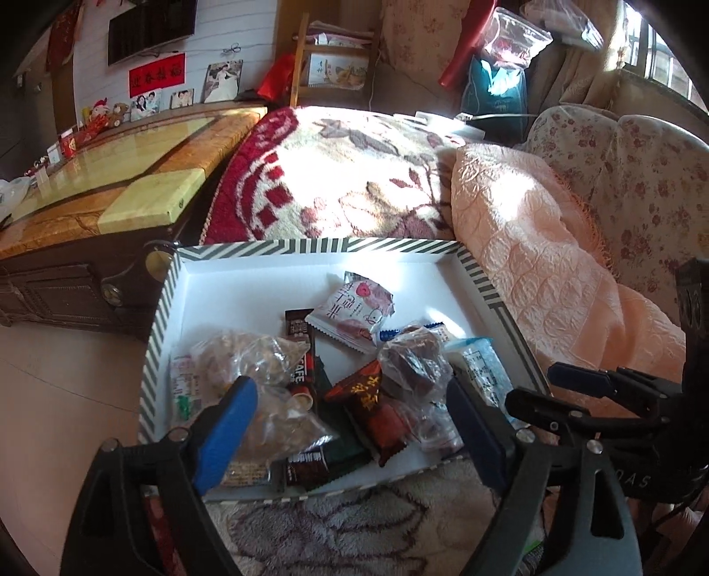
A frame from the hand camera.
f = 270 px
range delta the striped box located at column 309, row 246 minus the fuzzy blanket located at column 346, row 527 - 13.0 cm.
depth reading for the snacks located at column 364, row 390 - 17.4 cm.
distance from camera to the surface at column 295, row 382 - 18.2 cm.
